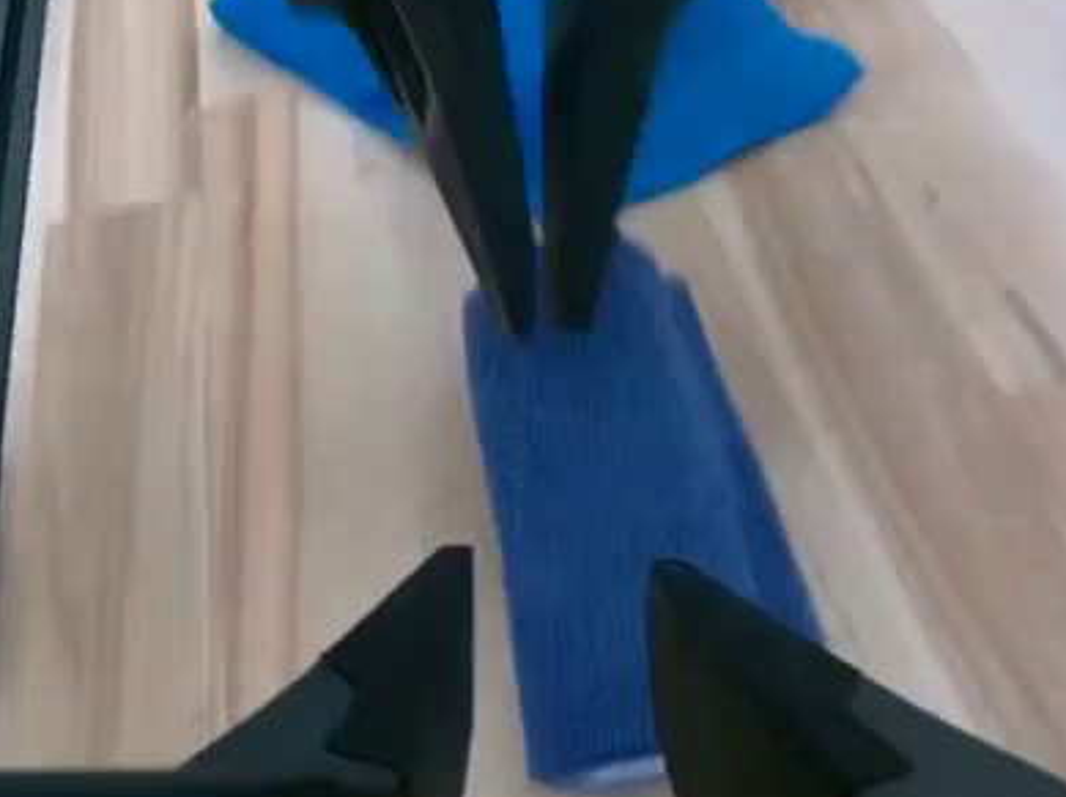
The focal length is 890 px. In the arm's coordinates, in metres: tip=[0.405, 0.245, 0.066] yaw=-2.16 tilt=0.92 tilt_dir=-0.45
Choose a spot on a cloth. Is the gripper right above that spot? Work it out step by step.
Cloth: at (623, 469)
Spot straight below the gripper: (593, 671)
Offset right in the picture ≈ 0.007 m
Offset up in the picture ≈ 0.035 m
Picture right, in the arm's axes = (cos(yaw), sin(yaw)) = (cos(-2.16), sin(-2.16)) = (-0.556, -0.831)
Picture up, in the arm's axes = (-sin(yaw), cos(yaw)) = (0.831, -0.556)
Move = offset right × picture right + offset up × picture up = 0.007 × (-0.556, -0.831) + 0.035 × (0.831, -0.556) = (0.025, -0.025) m
Goal = tip + move = (0.405, 0.245) + (0.025, -0.025) = (0.430, 0.220) m
Distance to move = √(0.025² + (-0.025)²) = 0.035 m
Lined up (within 0.02 m)? 0.035 ≥ 0.02, so no
